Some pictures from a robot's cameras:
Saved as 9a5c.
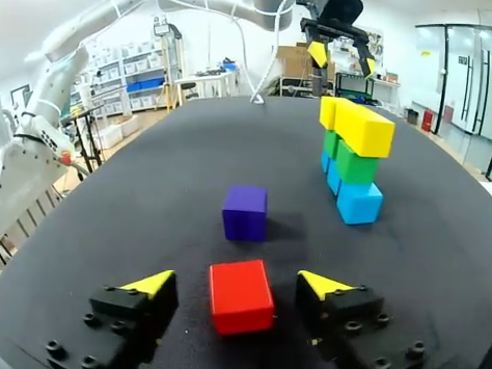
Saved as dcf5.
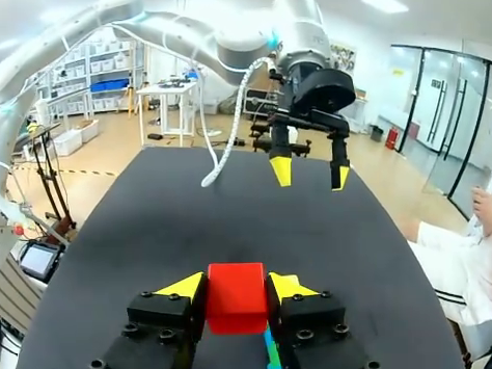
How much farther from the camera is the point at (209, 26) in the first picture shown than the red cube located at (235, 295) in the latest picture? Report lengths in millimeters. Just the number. 3294
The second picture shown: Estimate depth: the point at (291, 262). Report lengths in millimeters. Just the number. 329
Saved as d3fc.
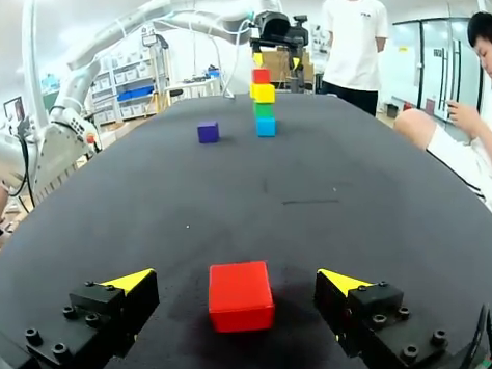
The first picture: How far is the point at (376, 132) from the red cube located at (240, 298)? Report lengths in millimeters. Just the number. 147
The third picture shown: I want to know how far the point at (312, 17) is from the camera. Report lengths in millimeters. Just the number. 3472
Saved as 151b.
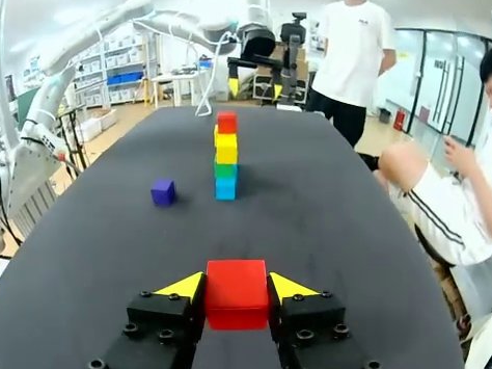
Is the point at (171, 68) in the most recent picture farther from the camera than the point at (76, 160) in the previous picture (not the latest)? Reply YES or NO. YES
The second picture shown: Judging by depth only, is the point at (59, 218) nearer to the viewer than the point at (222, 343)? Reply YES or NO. NO
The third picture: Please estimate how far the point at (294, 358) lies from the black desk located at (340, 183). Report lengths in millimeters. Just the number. 194
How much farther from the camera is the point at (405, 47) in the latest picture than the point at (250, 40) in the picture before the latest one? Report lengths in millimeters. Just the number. 2531
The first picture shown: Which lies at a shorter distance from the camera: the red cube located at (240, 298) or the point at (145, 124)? red cube located at (240, 298)
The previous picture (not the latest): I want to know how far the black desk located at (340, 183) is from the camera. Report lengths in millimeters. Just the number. 234
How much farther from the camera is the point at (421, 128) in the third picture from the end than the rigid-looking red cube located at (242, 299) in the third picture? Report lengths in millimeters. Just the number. 2998
